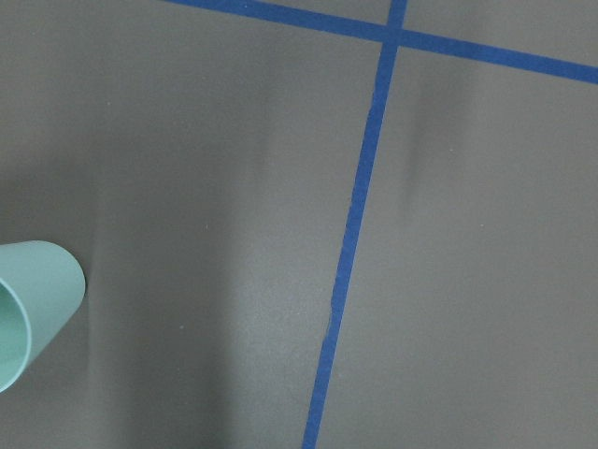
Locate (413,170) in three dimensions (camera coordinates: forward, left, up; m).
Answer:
(0.284, -0.075, 0.034)

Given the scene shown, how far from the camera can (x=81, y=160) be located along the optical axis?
0.911ft

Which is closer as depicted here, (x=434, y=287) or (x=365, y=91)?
(x=365, y=91)

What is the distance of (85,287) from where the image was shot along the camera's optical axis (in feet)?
0.956

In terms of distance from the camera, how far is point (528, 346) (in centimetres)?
30.6

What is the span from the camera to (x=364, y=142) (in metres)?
0.281

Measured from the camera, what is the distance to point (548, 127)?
28.2 centimetres

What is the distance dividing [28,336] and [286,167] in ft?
0.557

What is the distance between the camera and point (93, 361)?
300 millimetres

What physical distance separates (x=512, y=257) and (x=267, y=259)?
16.8 cm

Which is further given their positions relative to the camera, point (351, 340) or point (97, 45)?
point (351, 340)

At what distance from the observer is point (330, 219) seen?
0.946 ft

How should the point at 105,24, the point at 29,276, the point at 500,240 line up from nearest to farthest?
the point at 29,276 < the point at 105,24 < the point at 500,240

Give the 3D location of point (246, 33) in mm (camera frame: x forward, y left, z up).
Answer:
(268, 33, 118)

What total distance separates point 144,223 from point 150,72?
3.78 inches

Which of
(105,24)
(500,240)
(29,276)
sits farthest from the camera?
(500,240)

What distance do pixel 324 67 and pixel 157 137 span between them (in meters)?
0.116

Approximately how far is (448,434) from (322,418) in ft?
0.308

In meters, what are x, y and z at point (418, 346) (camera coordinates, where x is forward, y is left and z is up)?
(0.305, -0.084, -0.087)

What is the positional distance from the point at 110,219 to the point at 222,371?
13.0 cm

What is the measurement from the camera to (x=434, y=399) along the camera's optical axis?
31.1cm

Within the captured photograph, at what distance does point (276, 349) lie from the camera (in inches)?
11.92

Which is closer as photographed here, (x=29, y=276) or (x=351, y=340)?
(x=29, y=276)
